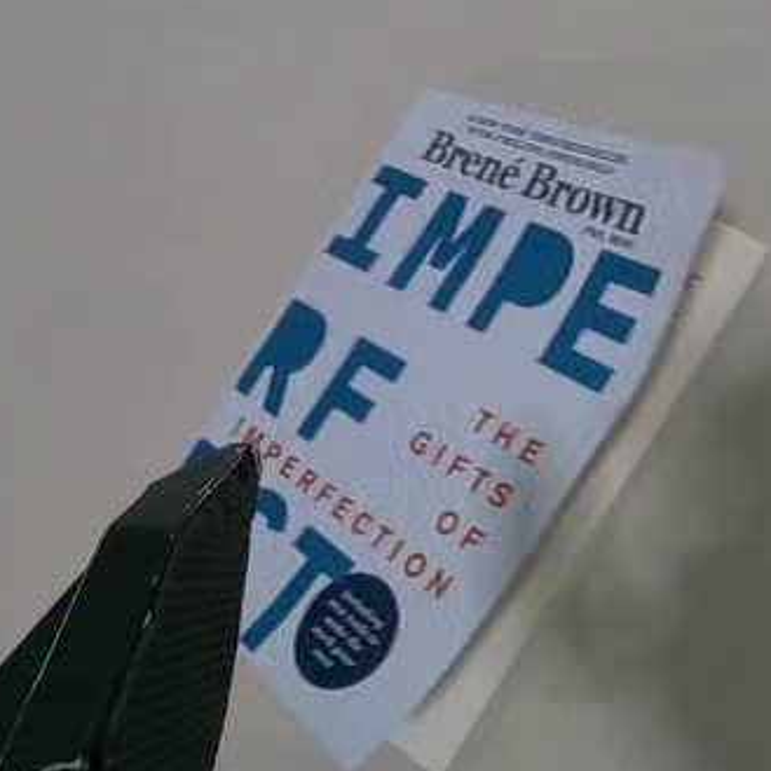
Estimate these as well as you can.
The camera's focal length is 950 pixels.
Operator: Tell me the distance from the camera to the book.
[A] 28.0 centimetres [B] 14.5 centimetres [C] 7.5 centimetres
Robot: [A]
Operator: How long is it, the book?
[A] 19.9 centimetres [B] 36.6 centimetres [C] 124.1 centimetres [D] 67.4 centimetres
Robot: [A]
